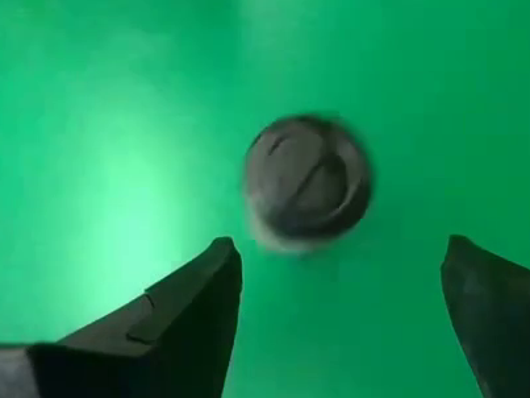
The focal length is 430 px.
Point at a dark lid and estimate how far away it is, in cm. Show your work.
Pixel: (307, 177)
Endpoints: (307, 116), (307, 239)
Apparent size = 239 - 116 = 123 px
True size ≈ 3.9 cm
Depth = focal length · true size / apparent size = 430 · 3.9 / 123 = 13.6 cm
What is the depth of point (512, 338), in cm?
7.6
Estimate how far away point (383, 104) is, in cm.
26.5
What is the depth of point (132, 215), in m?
0.234
